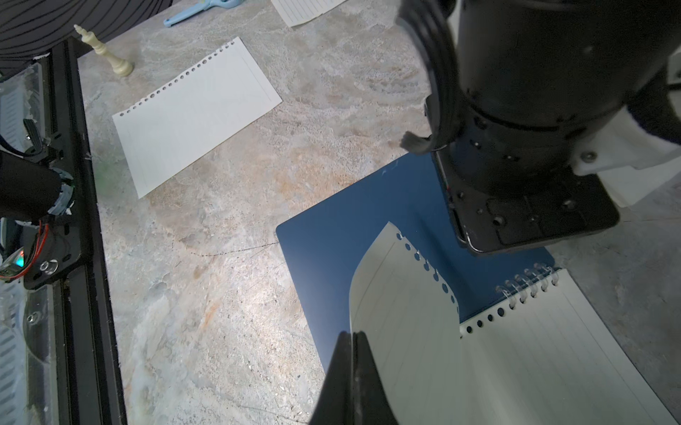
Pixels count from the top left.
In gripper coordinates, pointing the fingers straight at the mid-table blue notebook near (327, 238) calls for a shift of 1.9 centimeters left and 4.2 centimeters down.
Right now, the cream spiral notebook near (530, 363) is 18.2 centimeters from the gripper tips.
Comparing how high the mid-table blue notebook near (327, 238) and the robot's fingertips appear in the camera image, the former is higher.
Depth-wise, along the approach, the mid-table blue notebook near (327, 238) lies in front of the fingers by 13.9 centimeters.
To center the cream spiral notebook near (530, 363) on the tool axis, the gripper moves 14.4 centimeters right and 9.6 centimeters down.
